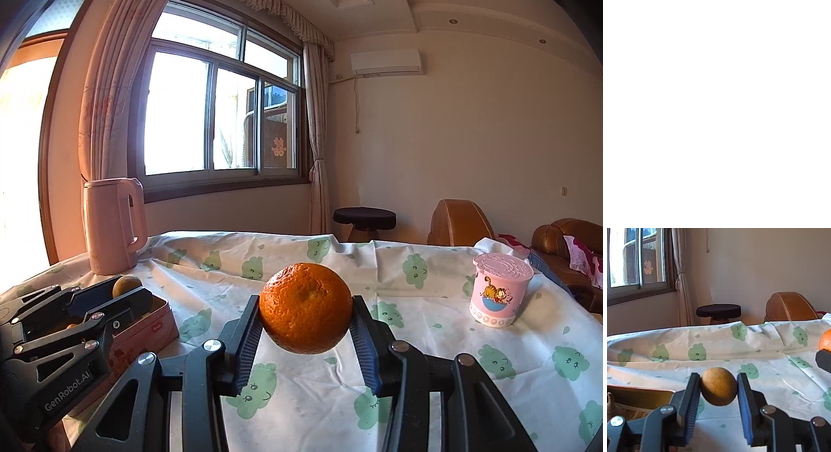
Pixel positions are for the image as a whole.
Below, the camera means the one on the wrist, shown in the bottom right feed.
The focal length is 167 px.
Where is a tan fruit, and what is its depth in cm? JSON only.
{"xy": [719, 385], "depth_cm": 10.3}
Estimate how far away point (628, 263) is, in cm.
147.5
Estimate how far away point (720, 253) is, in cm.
231.9
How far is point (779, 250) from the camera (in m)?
2.116
